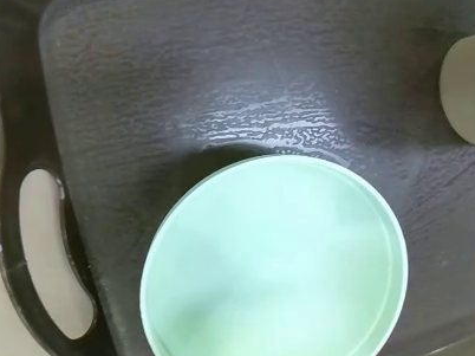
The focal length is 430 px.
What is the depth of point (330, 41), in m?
0.20
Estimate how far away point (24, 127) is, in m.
0.18
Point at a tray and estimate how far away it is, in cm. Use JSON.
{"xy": [153, 70], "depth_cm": 18.8}
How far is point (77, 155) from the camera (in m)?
0.19
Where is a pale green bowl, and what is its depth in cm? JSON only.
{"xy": [273, 280], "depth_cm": 21.5}
